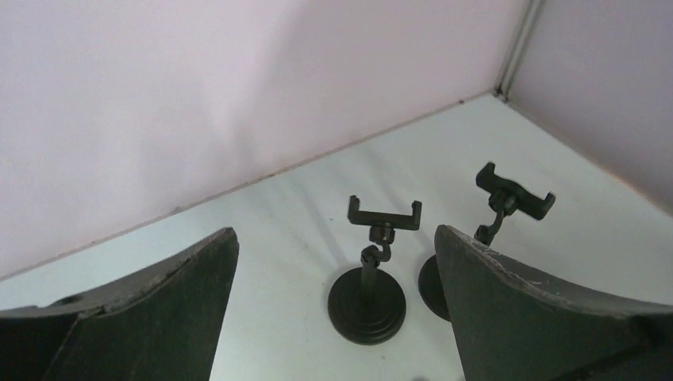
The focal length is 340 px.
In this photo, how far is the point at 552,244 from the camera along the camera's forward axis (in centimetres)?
55.1

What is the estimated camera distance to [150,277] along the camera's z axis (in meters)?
0.090

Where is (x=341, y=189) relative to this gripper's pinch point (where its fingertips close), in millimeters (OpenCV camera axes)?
(8, -22, 495)

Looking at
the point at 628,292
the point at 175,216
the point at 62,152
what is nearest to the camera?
the point at 62,152

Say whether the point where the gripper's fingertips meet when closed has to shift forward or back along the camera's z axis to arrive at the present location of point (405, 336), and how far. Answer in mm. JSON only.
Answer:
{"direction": "forward", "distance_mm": 317}

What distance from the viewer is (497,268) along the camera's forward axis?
9.3 centimetres

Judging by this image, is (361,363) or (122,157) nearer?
(361,363)

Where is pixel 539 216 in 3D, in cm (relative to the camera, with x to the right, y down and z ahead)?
(20.6, 2.6, 34.8)

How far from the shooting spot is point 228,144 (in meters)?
0.588

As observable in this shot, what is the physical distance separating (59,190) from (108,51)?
9.04 inches

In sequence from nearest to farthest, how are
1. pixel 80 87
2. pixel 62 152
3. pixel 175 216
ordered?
pixel 80 87, pixel 62 152, pixel 175 216

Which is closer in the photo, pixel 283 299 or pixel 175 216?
pixel 283 299

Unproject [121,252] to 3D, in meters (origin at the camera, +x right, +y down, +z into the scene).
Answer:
(-0.364, 0.102, 0.567)

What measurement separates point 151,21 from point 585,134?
83.0 centimetres

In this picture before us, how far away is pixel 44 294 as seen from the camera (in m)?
0.522

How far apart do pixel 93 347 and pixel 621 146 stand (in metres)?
0.876

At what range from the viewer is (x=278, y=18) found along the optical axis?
0.489m

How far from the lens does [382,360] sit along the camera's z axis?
0.447 m

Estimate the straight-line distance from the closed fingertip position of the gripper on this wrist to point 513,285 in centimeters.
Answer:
8.1

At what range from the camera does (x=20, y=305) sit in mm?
512

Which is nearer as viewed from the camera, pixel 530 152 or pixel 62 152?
pixel 62 152

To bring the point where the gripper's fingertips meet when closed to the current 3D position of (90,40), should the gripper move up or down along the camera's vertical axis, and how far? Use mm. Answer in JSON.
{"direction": "up", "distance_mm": 197}

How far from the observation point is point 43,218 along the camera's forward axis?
0.513m

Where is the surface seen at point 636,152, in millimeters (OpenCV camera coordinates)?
(578, -77, 657)

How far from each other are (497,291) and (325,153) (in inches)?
25.03

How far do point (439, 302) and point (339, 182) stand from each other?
0.930 feet

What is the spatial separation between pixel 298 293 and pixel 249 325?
82 mm
